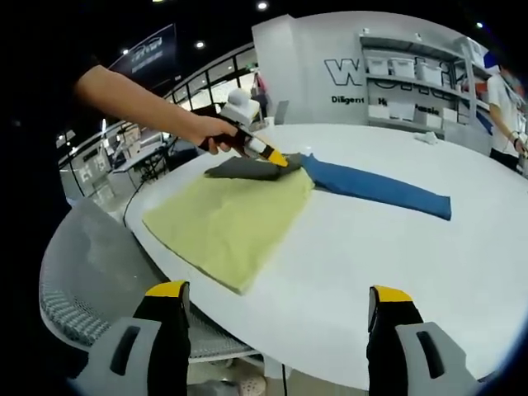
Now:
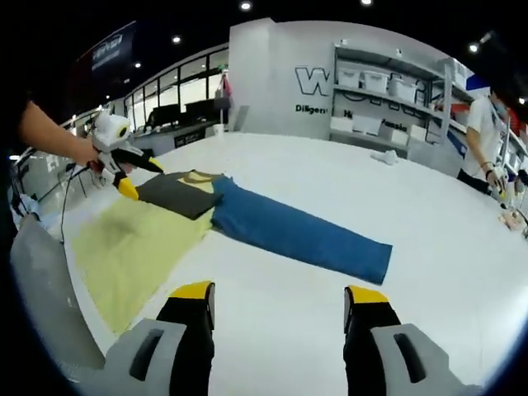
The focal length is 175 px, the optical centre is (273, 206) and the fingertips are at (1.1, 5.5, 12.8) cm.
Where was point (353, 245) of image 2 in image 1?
[425, 196]
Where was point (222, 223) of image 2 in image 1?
[324, 183]
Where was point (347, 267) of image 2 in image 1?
[426, 208]
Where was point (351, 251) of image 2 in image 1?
[425, 199]
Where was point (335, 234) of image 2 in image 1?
[412, 190]
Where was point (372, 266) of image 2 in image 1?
[440, 208]
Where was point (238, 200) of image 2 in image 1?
[328, 169]
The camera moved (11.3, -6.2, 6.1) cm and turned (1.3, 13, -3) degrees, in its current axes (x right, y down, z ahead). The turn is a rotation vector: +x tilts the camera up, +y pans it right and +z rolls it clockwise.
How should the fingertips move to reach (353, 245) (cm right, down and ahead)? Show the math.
Same point in image 1: (425, 196)
Lens distortion: too large to triangulate
Depth ≈ 25.1 cm
Right of the camera ≈ 12.6 cm
Down from the camera ≈ 6.2 cm
From the fingertips = (right, down, depth) − fingertips = (12.6, 6.2, 25.1) − (1.1, 5.5, 12.8) = (11.5, 0.7, 12.3) cm
Between the fingers? no
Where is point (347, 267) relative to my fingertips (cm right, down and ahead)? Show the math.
Same point in image 1: (426, 208)
Lens distortion: too large to triangulate
Depth ≈ 21.6 cm
Right of the camera ≈ 10.2 cm
Down from the camera ≈ 8.5 cm
From the fingertips = (right, down, depth) − fingertips = (10.2, 8.5, 21.6) − (1.1, 5.5, 12.8) = (9.1, 3.0, 8.8) cm
Between the fingers? no
